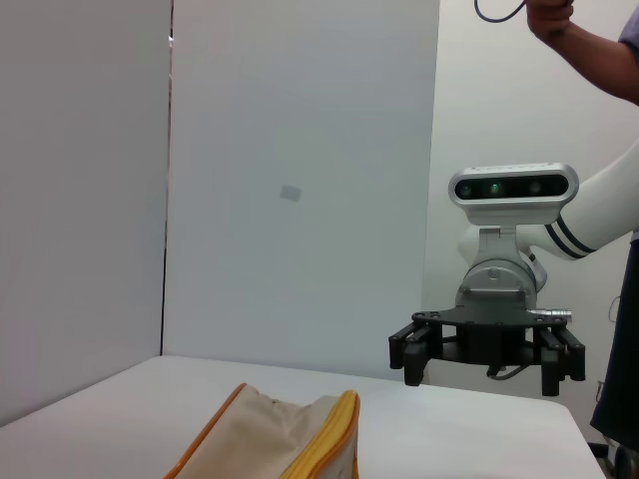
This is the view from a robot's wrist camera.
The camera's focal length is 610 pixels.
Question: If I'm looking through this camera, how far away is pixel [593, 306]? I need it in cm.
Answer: 162.5 cm

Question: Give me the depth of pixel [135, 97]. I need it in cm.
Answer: 84.5 cm

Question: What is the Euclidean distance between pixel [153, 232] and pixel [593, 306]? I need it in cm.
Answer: 122.3 cm

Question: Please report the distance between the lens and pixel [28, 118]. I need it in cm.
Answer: 65.2 cm

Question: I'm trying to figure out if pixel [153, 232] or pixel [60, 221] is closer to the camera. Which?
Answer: pixel [60, 221]

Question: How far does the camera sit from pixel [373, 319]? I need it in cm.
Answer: 91.5 cm

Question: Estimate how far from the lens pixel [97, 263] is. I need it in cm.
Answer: 79.2 cm

